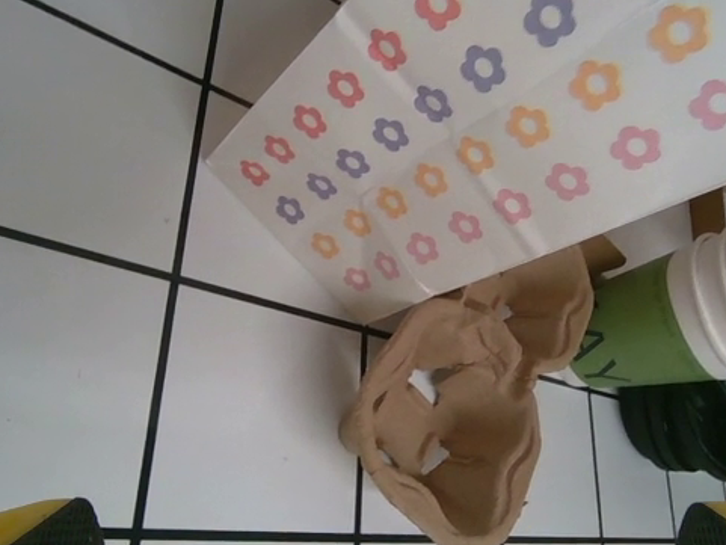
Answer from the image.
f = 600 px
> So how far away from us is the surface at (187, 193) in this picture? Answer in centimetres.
about 26.7 centimetres
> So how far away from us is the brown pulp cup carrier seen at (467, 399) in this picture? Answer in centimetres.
about 31.4 centimetres
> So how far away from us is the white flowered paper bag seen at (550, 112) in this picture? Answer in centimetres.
about 18.3 centimetres
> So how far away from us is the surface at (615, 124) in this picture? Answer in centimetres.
about 17.6 centimetres
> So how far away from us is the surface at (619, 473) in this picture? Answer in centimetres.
about 40.8 centimetres
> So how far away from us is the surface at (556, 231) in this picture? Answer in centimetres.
about 21.0 centimetres
